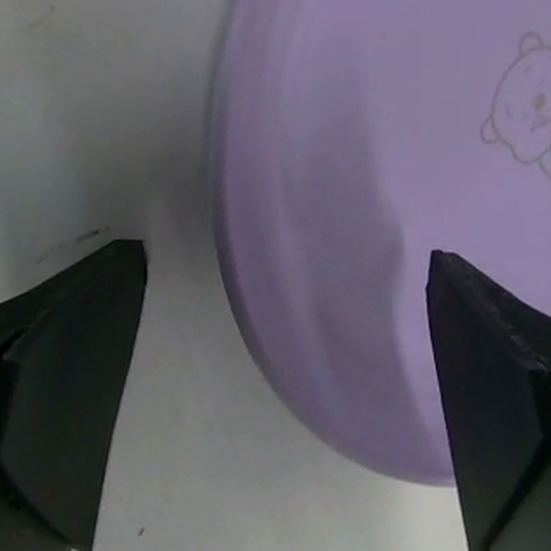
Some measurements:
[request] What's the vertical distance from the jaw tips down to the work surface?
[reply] 1.5 cm
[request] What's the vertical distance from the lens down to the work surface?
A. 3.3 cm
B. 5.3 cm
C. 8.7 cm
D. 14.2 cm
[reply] D
